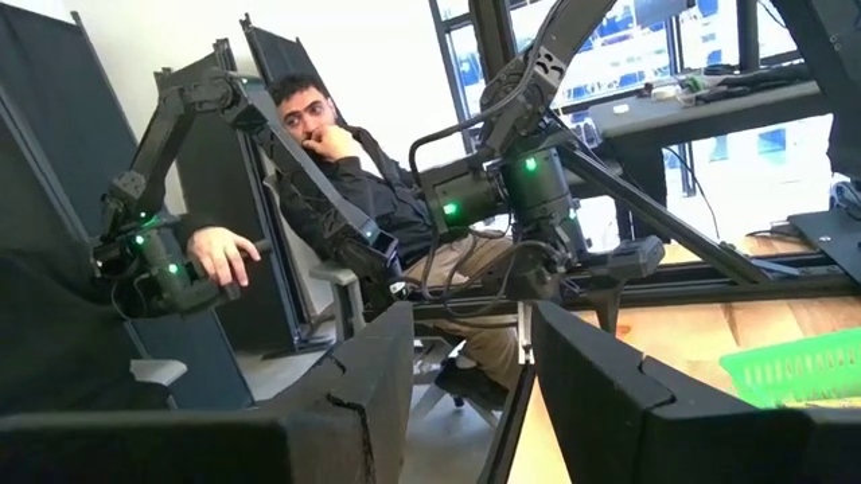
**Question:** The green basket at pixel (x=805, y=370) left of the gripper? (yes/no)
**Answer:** no

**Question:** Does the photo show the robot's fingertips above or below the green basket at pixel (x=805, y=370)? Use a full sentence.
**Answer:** In the photo, the robot's fingertips are above the green basket at pixel (x=805, y=370).

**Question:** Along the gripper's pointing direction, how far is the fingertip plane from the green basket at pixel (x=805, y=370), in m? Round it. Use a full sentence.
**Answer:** Along the tool axis, the green basket at pixel (x=805, y=370) sits beyond the tool tip by 0.16 metres.

